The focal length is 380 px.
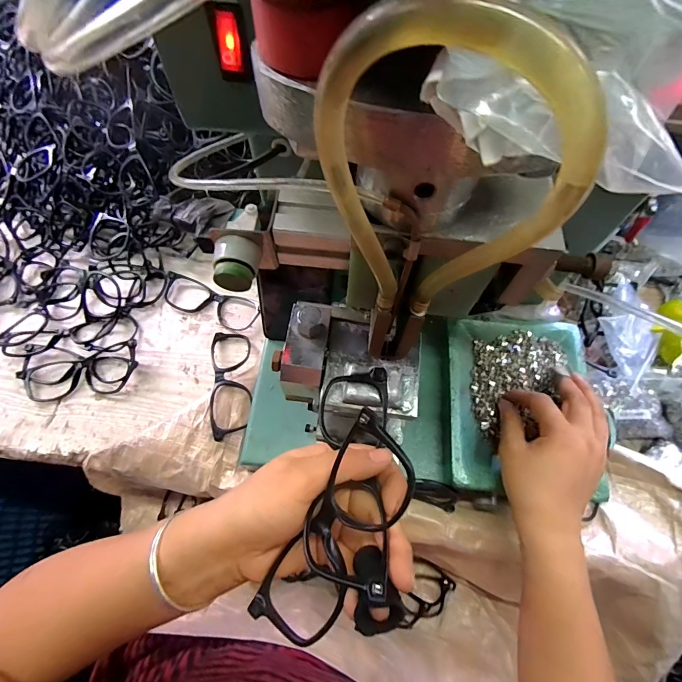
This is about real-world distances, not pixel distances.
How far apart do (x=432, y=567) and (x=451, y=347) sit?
0.31 meters

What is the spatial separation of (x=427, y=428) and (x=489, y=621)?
272mm

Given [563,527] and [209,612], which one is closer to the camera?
[563,527]

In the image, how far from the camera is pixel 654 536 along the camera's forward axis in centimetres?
40.5

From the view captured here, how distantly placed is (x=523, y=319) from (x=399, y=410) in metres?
0.25

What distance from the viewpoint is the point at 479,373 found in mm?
428

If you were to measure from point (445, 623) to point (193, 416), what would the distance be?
1.329 ft

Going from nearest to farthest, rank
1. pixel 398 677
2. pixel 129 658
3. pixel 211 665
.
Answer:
pixel 211 665, pixel 398 677, pixel 129 658

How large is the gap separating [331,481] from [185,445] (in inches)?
10.68

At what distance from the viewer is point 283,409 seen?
423 mm

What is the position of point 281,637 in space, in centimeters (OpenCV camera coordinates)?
(-6.1, 30.5, 39.2)

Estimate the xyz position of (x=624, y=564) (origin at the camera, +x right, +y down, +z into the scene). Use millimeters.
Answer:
(285, 224, 384)

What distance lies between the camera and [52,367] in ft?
1.62

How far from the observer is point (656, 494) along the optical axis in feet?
1.40

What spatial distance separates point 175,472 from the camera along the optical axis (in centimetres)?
43.1

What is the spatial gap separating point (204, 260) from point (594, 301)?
559 millimetres

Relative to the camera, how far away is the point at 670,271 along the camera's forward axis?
575 mm

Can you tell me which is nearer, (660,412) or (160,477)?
(160,477)

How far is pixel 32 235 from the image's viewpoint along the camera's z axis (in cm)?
56.5

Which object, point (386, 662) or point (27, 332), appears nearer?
point (386, 662)

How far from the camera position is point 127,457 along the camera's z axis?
17.02 inches

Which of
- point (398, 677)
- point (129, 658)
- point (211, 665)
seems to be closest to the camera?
point (211, 665)

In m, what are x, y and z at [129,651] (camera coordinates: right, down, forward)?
(-0.258, 0.379, 0.467)
